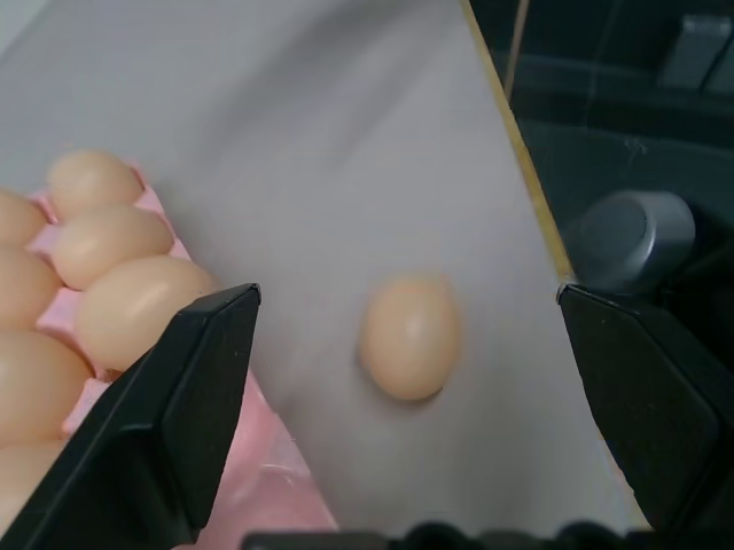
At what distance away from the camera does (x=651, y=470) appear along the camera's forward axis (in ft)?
0.235

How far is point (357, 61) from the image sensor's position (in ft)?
1.051

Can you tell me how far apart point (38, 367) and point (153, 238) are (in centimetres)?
6.2

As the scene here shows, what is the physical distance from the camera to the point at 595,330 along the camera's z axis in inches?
3.46

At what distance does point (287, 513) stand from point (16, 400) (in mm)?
90

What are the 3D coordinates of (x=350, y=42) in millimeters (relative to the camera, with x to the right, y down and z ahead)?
(-12, -177, 337)

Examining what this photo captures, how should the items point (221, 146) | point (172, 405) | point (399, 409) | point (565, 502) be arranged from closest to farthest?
point (172, 405)
point (565, 502)
point (399, 409)
point (221, 146)

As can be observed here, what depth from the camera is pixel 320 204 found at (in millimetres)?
235

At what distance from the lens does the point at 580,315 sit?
94 millimetres

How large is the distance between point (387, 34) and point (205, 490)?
1.146 ft

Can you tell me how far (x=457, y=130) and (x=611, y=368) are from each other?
0.686 ft

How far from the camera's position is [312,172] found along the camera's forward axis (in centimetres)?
25.1

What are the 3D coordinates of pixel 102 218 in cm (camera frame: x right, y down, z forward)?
(-10.3, -2.3, 17.5)

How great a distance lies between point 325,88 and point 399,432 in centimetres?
23.4

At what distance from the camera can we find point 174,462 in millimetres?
62

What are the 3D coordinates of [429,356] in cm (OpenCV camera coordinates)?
(2.1, 2.7, 15.1)

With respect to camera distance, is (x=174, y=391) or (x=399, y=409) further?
(x=399, y=409)

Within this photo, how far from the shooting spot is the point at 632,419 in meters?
0.077

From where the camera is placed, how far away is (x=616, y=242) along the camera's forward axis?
14.05 inches

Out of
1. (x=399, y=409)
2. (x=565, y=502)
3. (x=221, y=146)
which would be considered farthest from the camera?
(x=221, y=146)

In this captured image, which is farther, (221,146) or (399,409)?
(221,146)

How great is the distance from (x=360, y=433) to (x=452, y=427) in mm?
33

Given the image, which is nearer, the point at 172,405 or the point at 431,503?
the point at 172,405
